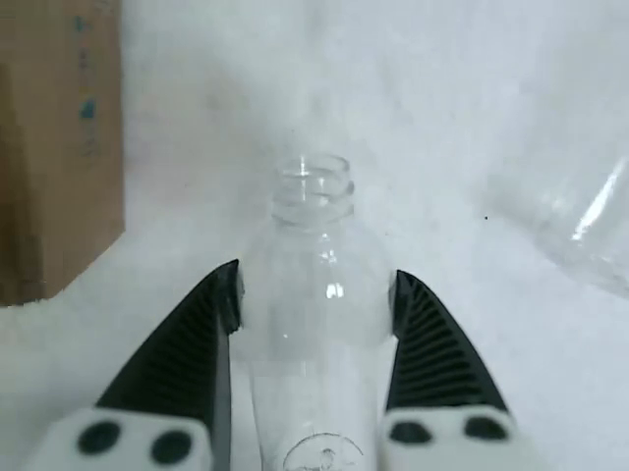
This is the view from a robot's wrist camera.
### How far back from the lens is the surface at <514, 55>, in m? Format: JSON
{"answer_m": 0.133}

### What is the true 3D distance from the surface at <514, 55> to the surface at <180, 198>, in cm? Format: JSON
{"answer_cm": 11.7}

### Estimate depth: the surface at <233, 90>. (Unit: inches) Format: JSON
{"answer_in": 5.5}

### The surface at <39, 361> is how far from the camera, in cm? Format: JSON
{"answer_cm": 18.6}

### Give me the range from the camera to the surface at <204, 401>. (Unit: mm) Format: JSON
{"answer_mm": 87}

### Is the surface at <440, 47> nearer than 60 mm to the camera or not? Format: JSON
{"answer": false}

